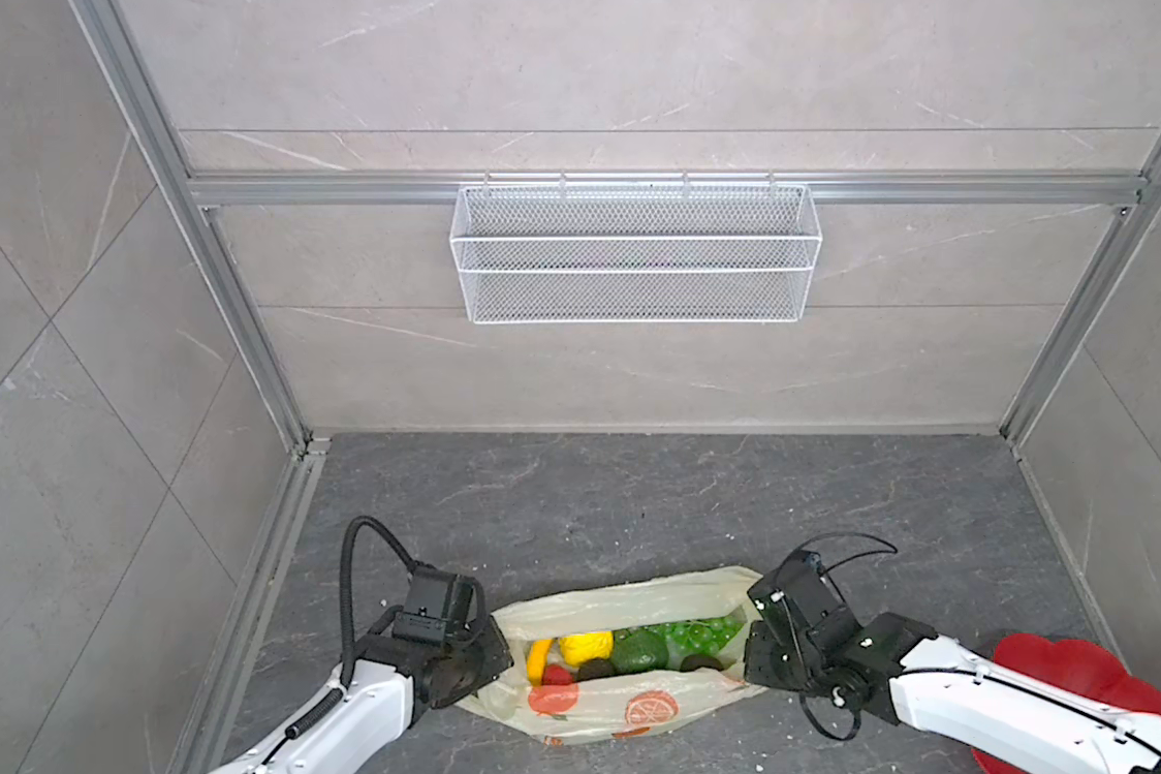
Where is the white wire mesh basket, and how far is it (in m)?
(512, 261), 0.903 m
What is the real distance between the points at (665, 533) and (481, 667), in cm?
38.9
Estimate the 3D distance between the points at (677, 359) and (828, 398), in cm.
26.9
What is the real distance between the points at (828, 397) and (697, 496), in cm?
28.4
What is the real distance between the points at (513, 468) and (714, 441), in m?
0.325
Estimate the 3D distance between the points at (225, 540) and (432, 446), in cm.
33.0
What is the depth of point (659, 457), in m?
1.205
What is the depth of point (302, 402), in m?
1.234
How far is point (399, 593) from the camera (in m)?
1.043
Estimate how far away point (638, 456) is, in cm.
120.5
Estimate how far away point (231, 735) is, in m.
0.915
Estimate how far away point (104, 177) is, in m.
0.831
